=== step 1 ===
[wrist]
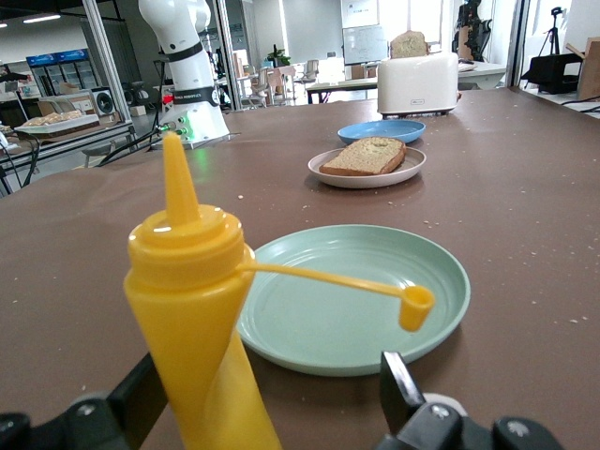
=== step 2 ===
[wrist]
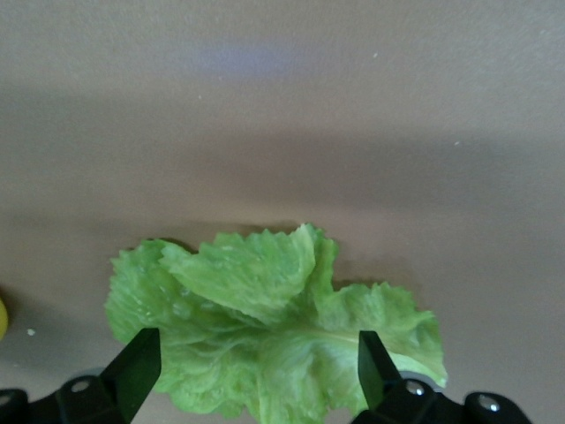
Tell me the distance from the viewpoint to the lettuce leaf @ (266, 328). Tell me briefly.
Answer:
It's about 6.3 in away.
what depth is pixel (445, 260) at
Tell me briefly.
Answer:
About 6.2 in from the camera.
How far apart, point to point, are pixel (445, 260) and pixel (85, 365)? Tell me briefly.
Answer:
Roughly 7.4 in.
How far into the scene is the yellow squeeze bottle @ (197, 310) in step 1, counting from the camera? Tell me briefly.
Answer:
It's about 4.0 in away.
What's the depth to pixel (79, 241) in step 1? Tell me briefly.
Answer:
About 19.6 in.
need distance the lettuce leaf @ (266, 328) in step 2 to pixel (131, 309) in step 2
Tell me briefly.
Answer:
Looks like 2.4 in.
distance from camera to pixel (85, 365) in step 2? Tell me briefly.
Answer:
7.0 in.
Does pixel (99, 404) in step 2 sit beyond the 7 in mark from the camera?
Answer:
no
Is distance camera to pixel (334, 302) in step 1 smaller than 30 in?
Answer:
yes
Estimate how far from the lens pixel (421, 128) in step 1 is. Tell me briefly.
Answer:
Maybe 32.5 in.
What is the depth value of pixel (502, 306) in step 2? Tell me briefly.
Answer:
Somewhere near 6.5 in.
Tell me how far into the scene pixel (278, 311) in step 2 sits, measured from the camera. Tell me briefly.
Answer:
Somewhere near 6.0 in.
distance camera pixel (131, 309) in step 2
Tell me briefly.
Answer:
The depth is 5.9 in.
